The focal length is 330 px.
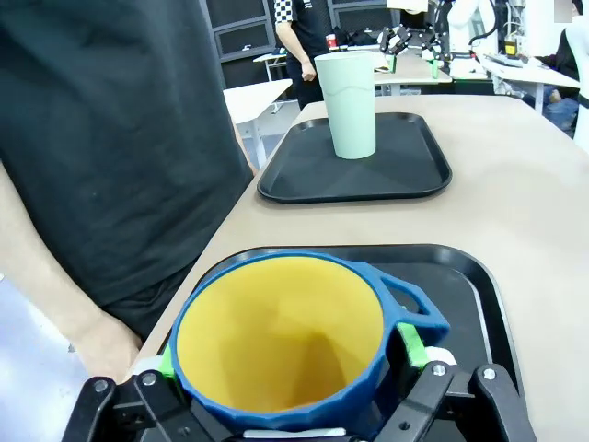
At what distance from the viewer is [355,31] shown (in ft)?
13.893

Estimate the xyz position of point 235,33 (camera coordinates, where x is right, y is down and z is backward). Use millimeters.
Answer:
(-949, -3088, -4681)

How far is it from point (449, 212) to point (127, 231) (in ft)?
1.142

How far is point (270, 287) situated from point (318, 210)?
26.5 centimetres

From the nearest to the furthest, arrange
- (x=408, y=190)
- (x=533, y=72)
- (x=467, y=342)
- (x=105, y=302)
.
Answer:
(x=467, y=342)
(x=105, y=302)
(x=408, y=190)
(x=533, y=72)

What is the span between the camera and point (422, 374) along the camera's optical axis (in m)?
0.089

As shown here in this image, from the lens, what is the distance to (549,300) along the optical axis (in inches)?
8.59

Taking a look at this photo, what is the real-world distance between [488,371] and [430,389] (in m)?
0.022

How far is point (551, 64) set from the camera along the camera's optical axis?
6.161ft

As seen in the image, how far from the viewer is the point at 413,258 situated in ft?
0.957

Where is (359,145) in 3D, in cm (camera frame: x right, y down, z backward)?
(9.9, -12.5, -49.5)

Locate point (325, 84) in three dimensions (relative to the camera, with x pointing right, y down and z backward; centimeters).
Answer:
(4.5, -20.7, -45.4)

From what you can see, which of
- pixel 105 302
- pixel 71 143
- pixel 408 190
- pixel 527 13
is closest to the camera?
pixel 71 143

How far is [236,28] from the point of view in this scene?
15.155ft

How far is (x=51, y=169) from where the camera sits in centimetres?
24.4

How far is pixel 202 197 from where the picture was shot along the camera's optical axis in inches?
15.32

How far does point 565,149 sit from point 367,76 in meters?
0.381

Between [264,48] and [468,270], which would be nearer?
[468,270]

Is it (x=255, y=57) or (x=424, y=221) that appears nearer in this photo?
(x=424, y=221)

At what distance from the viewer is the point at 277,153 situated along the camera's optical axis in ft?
1.788

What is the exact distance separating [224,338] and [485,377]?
0.103 meters

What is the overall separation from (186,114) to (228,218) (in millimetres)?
143

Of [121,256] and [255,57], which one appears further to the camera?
[255,57]
